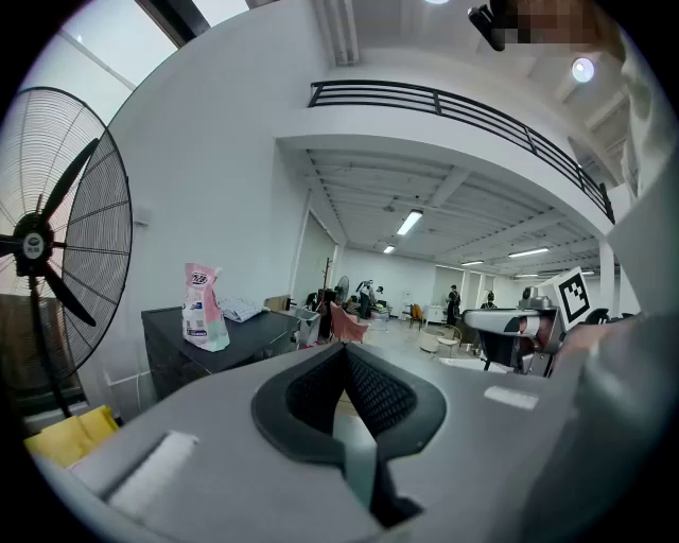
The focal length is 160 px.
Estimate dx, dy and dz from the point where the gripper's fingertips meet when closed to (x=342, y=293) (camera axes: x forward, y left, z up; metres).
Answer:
(3.837, -0.014, -0.601)

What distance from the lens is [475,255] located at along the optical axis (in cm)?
407.4

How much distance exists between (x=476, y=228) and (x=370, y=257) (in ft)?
10.463

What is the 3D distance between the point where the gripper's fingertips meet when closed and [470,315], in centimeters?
15.4

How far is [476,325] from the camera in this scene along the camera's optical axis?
15.0 cm

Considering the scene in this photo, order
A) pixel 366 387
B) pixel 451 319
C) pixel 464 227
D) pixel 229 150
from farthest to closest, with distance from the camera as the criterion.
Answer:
pixel 451 319, pixel 464 227, pixel 229 150, pixel 366 387

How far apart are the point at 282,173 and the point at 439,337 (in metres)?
3.892

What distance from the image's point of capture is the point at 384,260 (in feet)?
17.027

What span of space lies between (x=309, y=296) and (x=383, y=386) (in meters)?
3.998

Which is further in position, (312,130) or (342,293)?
(342,293)

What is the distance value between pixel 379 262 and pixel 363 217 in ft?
6.510

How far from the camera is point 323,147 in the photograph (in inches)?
54.06

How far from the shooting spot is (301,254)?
3.003m

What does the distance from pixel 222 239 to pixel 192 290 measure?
0.824 metres

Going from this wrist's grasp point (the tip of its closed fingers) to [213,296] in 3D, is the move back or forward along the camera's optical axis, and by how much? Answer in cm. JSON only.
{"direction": "forward", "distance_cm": 27.2}

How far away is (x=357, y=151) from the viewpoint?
1645mm

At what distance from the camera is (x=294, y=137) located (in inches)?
49.33

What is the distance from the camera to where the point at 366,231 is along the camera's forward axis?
14.993ft

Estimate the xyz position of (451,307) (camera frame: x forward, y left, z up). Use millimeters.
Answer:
(4602, -3636, -1325)

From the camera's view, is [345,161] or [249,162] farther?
[345,161]

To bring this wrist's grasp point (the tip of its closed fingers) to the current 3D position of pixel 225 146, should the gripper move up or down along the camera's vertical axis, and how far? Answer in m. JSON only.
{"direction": "up", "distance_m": 0.884}

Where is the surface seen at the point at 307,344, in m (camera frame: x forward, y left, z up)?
(1.822, 0.417, -0.945)

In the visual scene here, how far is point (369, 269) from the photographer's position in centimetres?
525.4

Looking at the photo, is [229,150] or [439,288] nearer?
[229,150]

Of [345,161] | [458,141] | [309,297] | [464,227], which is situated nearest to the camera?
[458,141]

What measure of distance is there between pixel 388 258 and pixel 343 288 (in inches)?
83.20

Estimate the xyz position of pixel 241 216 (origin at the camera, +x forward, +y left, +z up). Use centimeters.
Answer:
(115.6, 81.7, 41.1)
